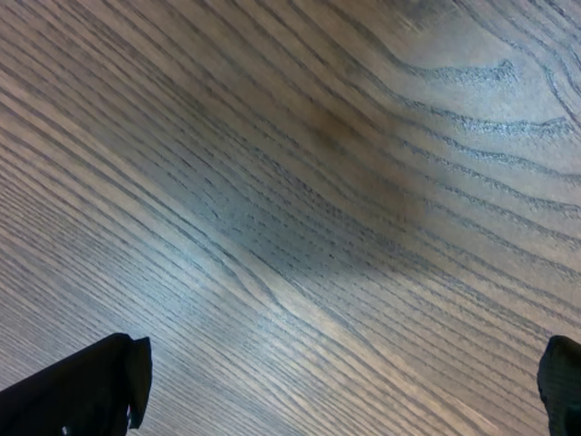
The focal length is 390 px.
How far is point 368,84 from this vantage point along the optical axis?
139 mm

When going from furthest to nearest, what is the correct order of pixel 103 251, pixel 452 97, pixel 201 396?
1. pixel 201 396
2. pixel 103 251
3. pixel 452 97

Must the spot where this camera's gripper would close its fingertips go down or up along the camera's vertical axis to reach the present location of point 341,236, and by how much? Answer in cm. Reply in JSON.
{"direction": "up", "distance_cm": 2.6}

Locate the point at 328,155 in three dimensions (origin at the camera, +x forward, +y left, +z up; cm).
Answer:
(15.1, -1.5, 2.4)

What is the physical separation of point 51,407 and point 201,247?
0.11 meters

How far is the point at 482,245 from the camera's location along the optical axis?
154 mm

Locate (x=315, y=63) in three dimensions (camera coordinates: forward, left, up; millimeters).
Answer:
(140, -9, 55)

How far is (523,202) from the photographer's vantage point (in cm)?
14.5

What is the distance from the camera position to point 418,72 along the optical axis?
5.30 inches

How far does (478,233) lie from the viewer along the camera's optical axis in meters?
0.15

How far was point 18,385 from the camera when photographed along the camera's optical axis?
73mm

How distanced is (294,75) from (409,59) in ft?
0.14

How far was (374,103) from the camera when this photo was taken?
0.463ft

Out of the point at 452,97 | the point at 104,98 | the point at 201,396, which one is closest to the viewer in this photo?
the point at 452,97

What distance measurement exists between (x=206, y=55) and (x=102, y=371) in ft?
0.36

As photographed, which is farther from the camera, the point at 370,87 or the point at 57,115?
the point at 57,115

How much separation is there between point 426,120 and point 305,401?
14.9cm

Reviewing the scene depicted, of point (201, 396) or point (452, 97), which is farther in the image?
point (201, 396)

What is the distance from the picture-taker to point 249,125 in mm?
152

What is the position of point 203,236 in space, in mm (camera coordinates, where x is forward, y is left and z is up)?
(173, 37, -8)

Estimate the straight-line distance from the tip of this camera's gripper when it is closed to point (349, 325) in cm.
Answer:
8.7

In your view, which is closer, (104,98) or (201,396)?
(104,98)

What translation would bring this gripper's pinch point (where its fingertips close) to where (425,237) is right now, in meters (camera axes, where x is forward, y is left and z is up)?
(0.062, -0.047, 0.026)

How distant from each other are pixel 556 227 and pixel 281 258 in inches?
4.44

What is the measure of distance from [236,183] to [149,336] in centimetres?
9.4

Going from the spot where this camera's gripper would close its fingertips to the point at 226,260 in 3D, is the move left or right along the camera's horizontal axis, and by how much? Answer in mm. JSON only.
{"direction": "left", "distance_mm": 36}

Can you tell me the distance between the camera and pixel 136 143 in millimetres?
163
